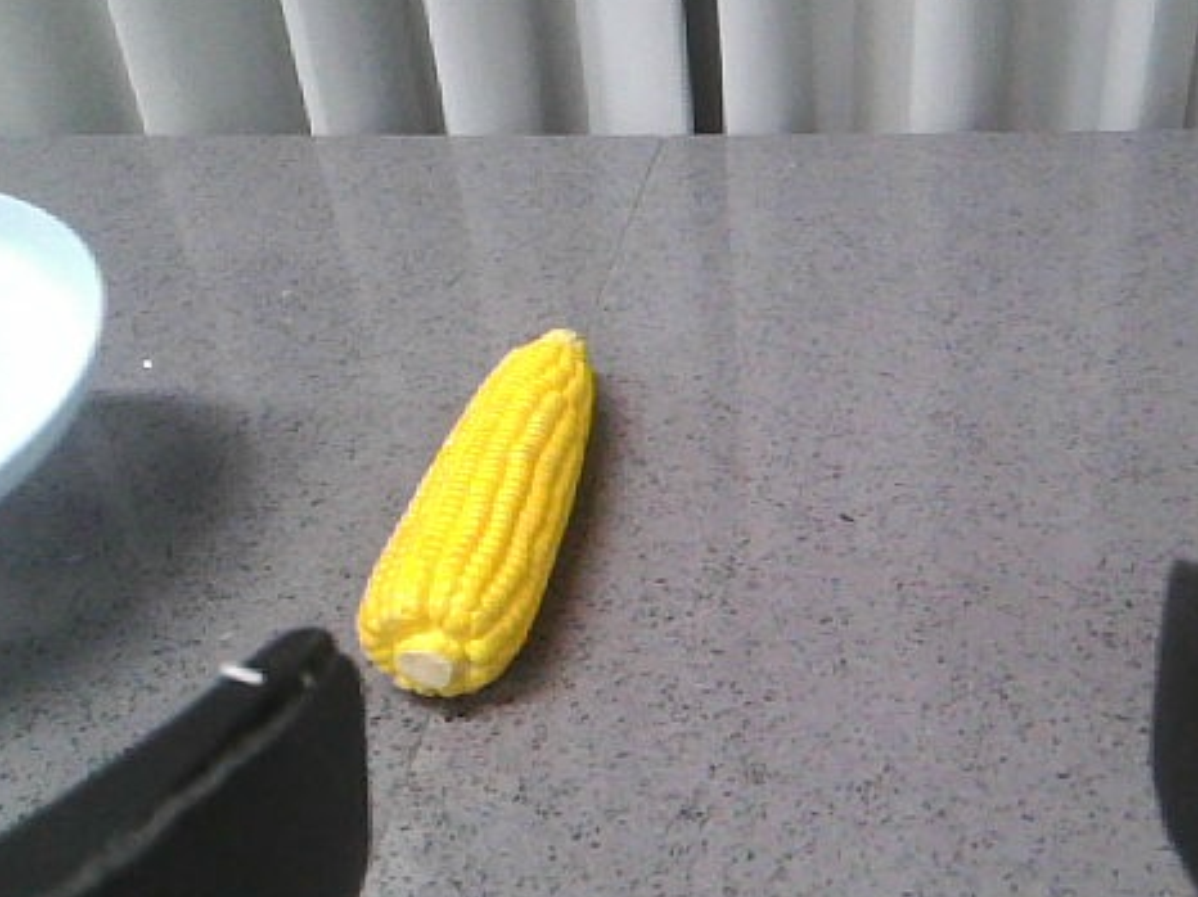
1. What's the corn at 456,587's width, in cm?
I'd say 4.8 centimetres.
